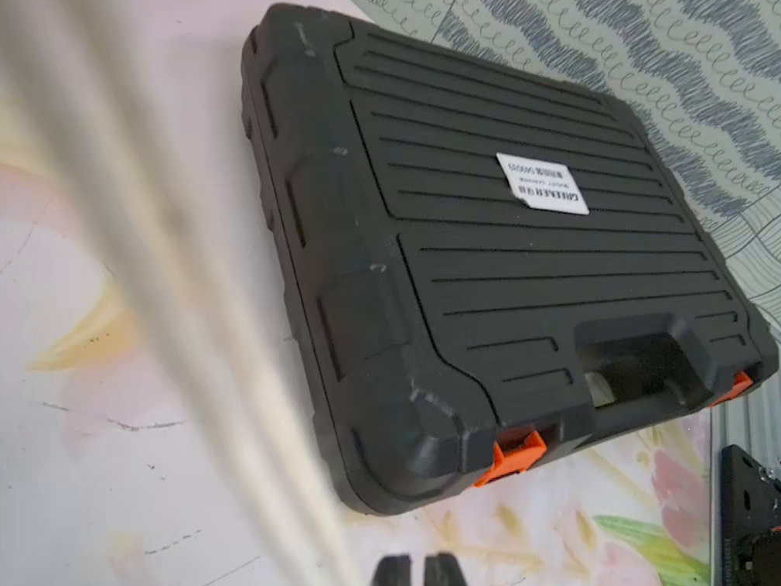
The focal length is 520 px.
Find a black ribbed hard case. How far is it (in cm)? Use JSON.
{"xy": [461, 299], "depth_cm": 25.7}
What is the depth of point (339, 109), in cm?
28.1
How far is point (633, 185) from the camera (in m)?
0.423
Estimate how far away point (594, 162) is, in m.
0.408
